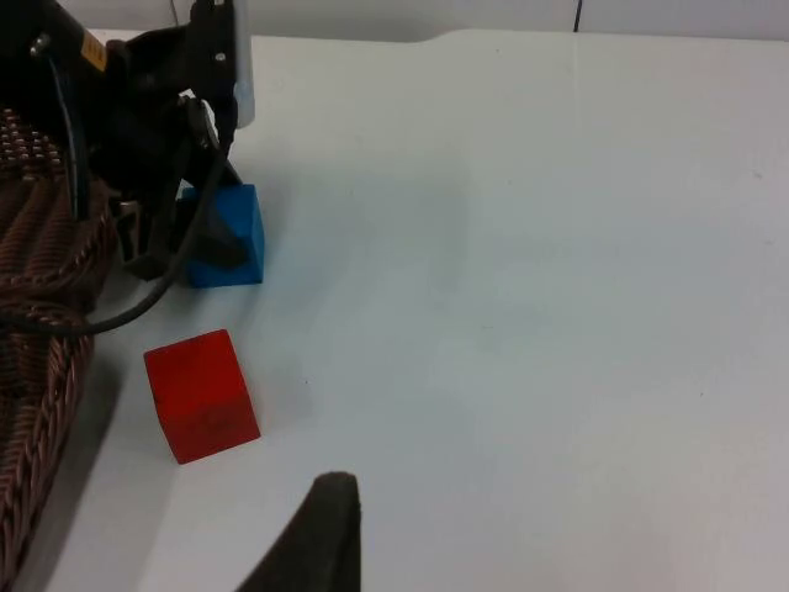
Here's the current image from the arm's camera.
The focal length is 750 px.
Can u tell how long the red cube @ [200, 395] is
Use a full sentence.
At its longest, the red cube @ [200, 395] measures roughly 6.7 centimetres.
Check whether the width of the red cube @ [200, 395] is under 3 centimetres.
No
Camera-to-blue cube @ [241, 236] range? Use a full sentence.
The camera's distance to the blue cube @ [241, 236] comes out to 48.2 centimetres.
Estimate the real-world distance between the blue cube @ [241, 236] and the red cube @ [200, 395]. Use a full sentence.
Going straight from the blue cube @ [241, 236] to the red cube @ [200, 395] covers 12.4 centimetres.
